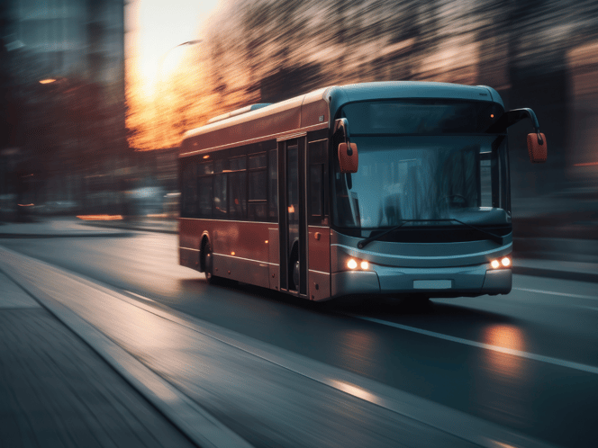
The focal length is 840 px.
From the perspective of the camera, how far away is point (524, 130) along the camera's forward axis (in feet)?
77.6

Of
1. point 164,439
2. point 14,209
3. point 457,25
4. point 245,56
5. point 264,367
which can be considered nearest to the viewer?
point 164,439

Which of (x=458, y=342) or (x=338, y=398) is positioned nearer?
(x=338, y=398)

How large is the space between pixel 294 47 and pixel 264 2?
356cm

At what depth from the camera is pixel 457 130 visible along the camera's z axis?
10618 mm

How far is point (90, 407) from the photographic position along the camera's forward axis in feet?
18.0

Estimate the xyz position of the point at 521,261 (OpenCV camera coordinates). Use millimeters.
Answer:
(5503, 923, 20932)

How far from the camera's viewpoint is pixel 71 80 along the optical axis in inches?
1974

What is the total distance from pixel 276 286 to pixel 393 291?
94.6 inches

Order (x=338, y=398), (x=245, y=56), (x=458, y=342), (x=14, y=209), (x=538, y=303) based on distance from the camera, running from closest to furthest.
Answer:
1. (x=338, y=398)
2. (x=458, y=342)
3. (x=538, y=303)
4. (x=245, y=56)
5. (x=14, y=209)

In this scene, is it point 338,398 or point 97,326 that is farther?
point 97,326

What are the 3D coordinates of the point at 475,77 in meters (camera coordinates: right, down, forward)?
(4.62, -3.84, 22.21)

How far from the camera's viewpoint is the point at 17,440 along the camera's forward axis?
187 inches

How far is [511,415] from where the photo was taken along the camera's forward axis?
222 inches

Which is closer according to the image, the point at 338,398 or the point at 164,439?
the point at 164,439

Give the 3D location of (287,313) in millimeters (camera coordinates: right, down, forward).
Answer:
(-152, 1207, 11366)

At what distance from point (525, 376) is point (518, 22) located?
51.6 ft

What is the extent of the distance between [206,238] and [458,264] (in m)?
6.11

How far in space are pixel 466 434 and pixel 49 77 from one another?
47.4 meters

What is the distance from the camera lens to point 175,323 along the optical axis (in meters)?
10.1

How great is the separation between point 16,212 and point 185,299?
155 ft

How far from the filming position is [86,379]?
6425mm

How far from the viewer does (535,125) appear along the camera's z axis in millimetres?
10131
